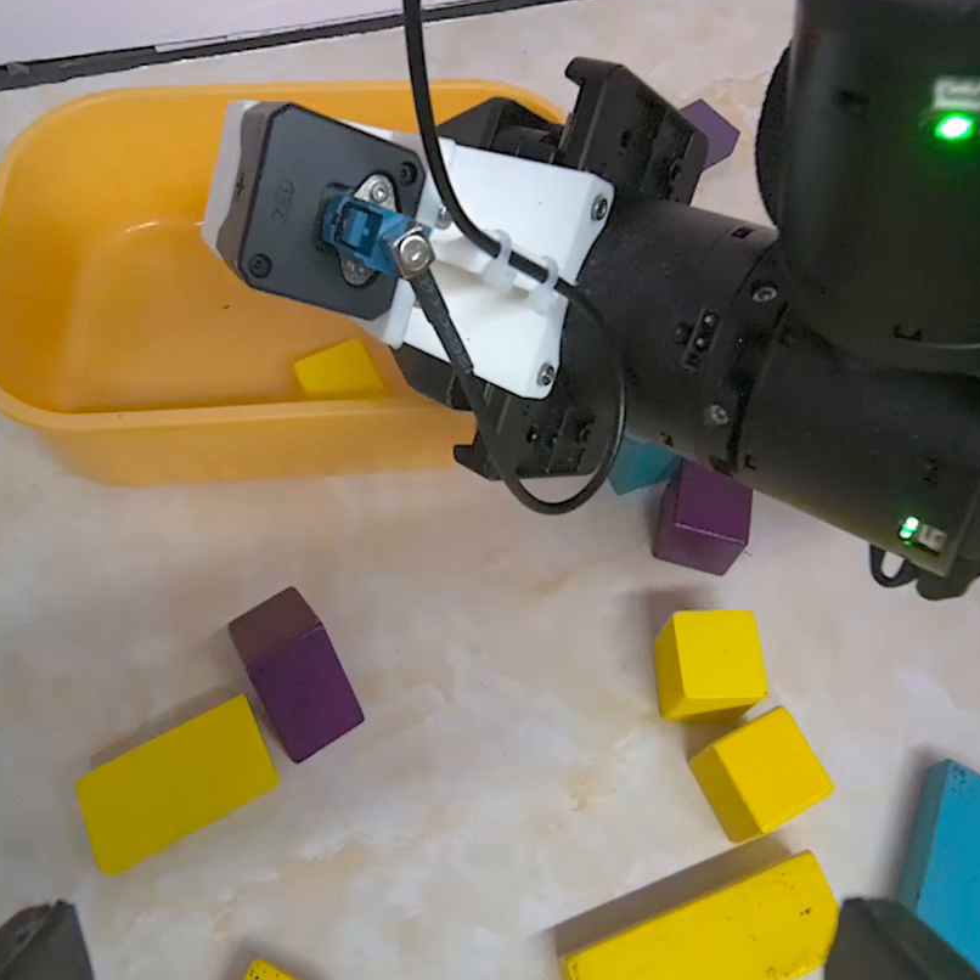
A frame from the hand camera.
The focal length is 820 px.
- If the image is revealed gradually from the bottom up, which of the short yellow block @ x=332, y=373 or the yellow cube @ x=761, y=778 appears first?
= the yellow cube
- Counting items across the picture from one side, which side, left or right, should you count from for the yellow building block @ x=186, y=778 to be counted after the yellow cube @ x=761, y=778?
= right
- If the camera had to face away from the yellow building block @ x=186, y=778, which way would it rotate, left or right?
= right
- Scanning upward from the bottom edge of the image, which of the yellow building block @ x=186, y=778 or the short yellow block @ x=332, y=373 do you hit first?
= the yellow building block
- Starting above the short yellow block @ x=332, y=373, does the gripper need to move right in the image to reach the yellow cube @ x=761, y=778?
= yes
